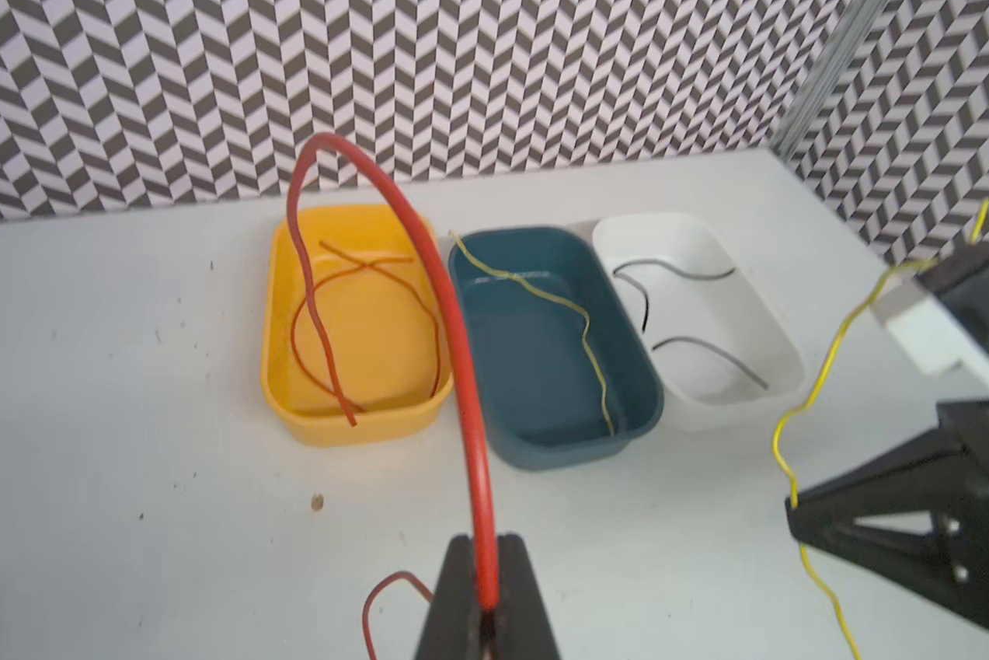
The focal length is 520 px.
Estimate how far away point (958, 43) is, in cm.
68.5
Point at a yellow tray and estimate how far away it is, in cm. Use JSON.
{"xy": [372, 315], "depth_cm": 57.6}
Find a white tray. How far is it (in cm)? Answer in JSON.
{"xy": [667, 263], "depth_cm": 67.8}
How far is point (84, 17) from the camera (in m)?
0.51
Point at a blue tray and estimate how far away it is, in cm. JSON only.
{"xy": [538, 380], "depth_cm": 54.0}
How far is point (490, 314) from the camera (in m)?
0.59
